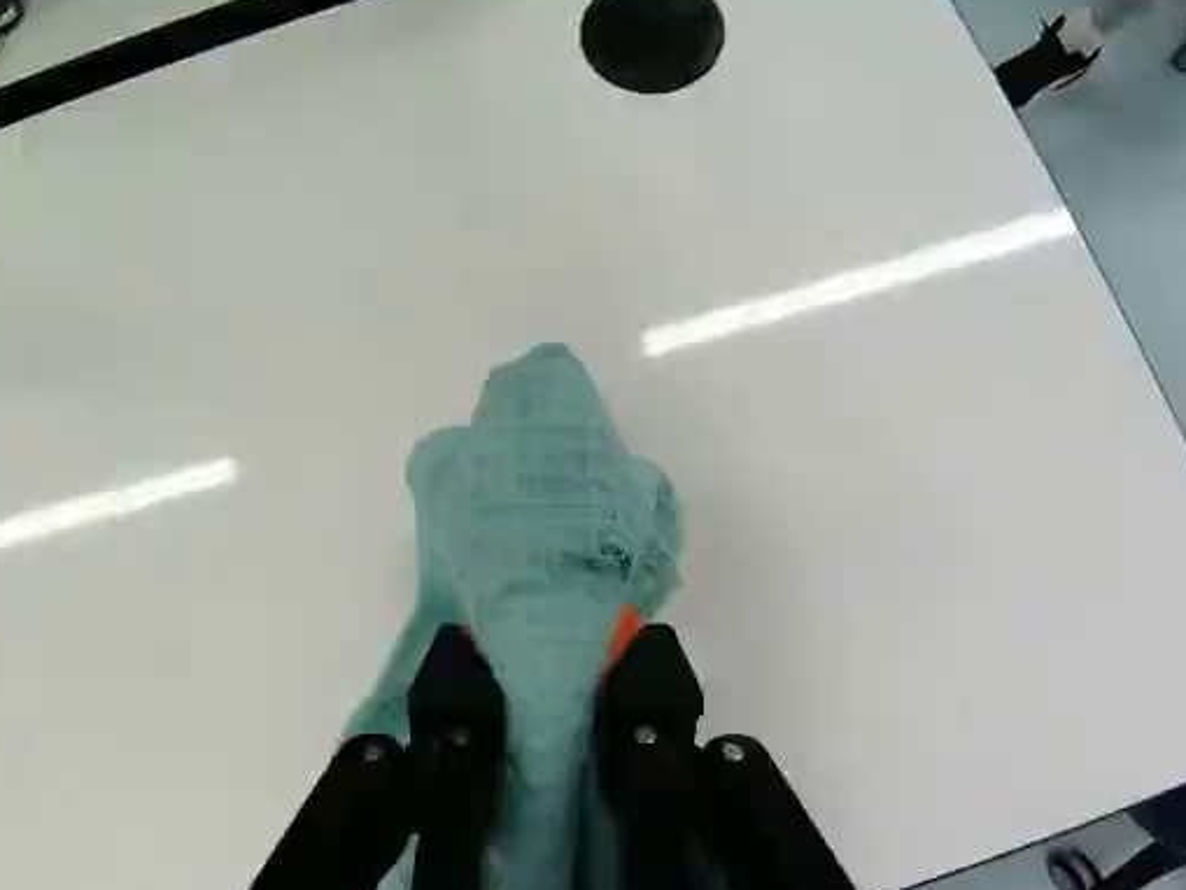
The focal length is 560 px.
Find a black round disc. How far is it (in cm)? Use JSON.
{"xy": [653, 26], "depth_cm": 34.9}
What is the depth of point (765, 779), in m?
0.116
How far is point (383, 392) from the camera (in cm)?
32.4
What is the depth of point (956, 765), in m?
0.279
